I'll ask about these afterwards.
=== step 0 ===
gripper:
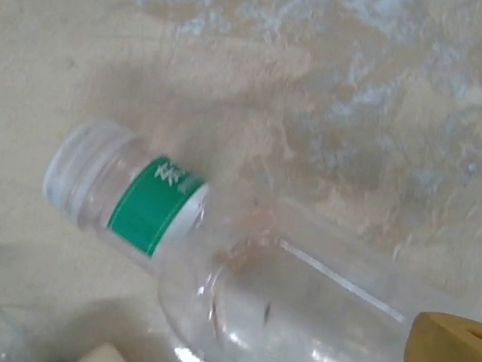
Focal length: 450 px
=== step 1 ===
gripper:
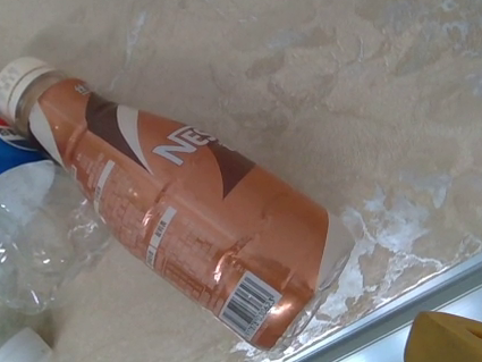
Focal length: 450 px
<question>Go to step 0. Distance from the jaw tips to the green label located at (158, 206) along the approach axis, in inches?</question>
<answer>2.2</answer>
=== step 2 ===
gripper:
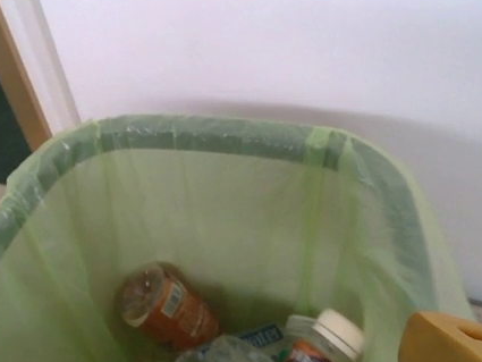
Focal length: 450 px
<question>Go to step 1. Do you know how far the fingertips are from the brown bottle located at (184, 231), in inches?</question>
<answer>2.5</answer>
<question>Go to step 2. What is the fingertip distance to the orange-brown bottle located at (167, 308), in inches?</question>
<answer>12.2</answer>
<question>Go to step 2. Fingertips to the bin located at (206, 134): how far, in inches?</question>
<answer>9.0</answer>
